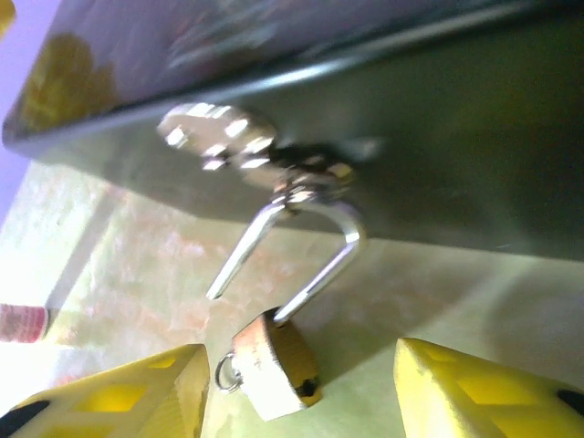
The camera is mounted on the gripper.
Pixel <75, 197> appears at a camera distance of 30.8 cm.
Pixel <51, 224> appears at a camera distance of 32.2 cm.
Pixel <311, 165> appears at a camera distance of 6.5 cm.
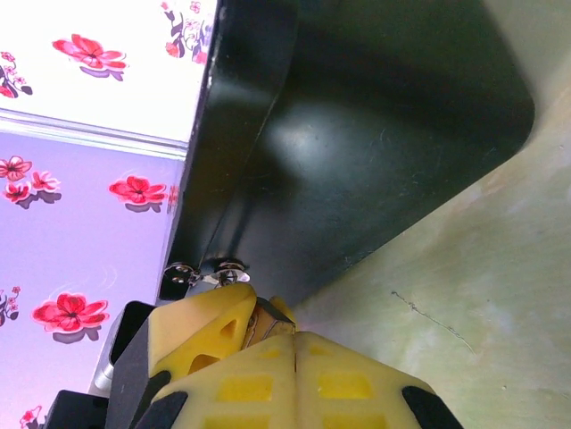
Pixel <462, 364> appears at a camera distance of 10.9 cm.
Pixel <485, 26> appears at a camera distance of 10.7 cm.
Pixel <375, 109> appears at a camera distance of 7.8 cm.
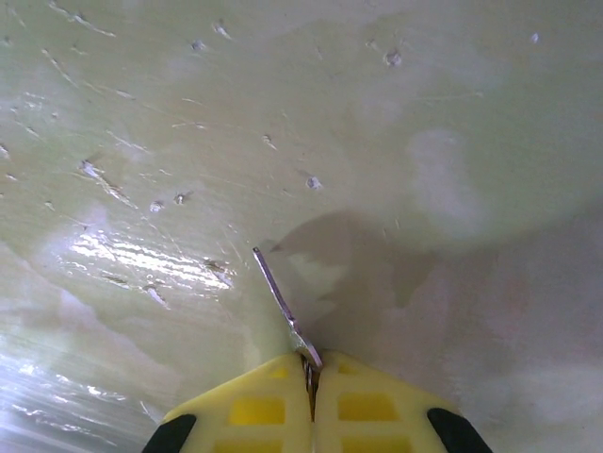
Pixel <564, 41> appears at a camera distance of 7.5 cm.
Pixel <127, 318> appears at a camera distance of 9.5 cm.
Pixel <513, 410> appears at a camera distance of 9.3 cm.
